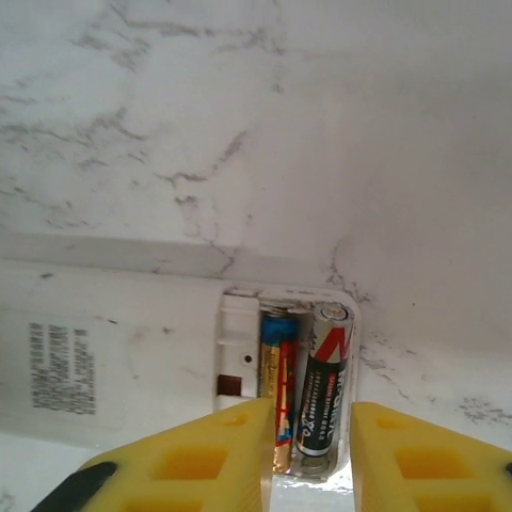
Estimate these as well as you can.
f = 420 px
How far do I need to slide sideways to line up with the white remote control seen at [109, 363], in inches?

left 2.2 inches

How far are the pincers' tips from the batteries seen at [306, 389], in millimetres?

about 16 millimetres

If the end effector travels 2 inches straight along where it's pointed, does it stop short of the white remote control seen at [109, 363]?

no

